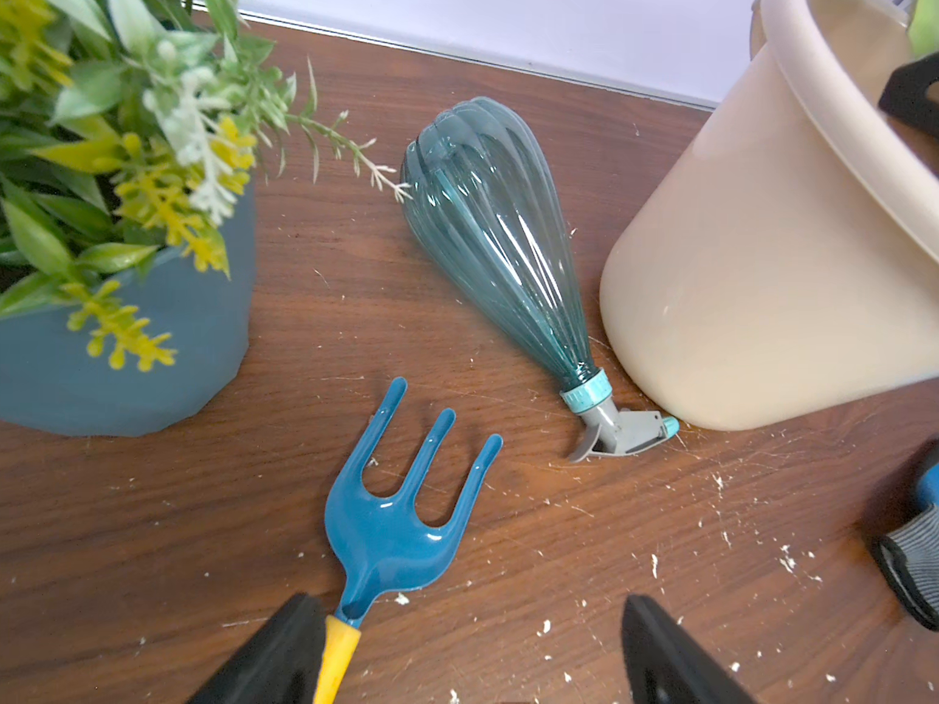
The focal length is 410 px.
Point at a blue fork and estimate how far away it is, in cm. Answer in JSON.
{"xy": [396, 553], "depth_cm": 20.4}
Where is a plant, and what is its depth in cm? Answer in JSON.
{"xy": [76, 118], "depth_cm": 7.7}
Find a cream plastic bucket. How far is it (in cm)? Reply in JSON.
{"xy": [805, 280], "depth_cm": 18.1}
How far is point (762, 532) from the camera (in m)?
0.292
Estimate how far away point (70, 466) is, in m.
0.182
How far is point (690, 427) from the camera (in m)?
0.307
